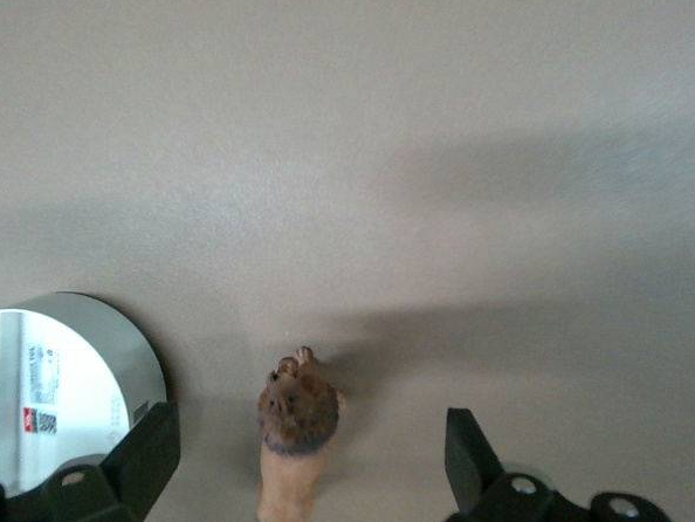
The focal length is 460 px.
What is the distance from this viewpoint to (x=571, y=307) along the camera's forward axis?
0.222m

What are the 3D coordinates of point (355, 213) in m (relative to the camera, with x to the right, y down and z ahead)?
(0.004, -0.024, 0.229)

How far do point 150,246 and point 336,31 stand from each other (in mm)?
148

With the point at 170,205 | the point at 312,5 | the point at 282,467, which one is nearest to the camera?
the point at 282,467

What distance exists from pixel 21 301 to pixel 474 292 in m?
0.258

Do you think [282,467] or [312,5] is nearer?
[282,467]

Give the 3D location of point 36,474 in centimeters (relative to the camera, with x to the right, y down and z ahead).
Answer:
(-17.3, 11.9, 24.8)

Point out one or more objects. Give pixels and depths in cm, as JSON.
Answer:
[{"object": "lion statue", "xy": [297, 446], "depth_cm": 17.2}]

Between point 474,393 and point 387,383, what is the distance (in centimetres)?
4.5

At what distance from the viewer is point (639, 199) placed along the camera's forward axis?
211 millimetres

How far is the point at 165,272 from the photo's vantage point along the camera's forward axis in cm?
24.7

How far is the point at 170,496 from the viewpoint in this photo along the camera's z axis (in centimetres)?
27.0

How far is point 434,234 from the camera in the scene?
0.225 meters

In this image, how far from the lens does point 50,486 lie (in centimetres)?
10.2

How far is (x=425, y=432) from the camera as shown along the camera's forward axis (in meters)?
0.242

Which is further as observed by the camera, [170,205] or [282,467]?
[170,205]

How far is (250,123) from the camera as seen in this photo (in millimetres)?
229

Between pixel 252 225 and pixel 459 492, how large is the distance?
0.159 meters
